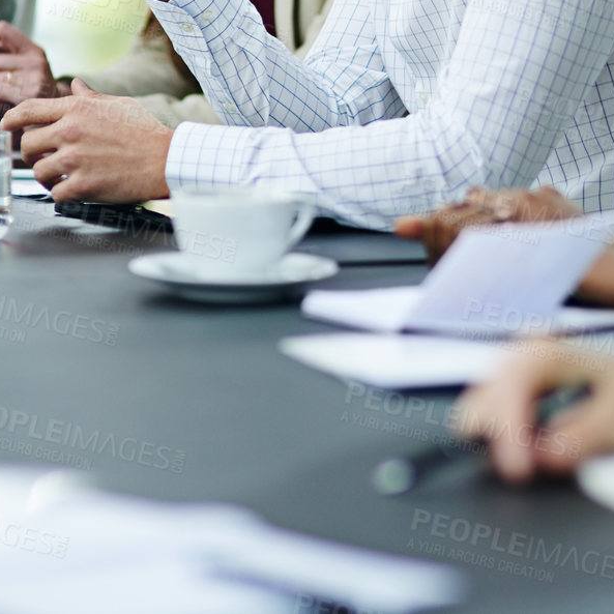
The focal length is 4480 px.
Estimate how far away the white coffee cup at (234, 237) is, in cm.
354.7
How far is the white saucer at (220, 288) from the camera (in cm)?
353.4
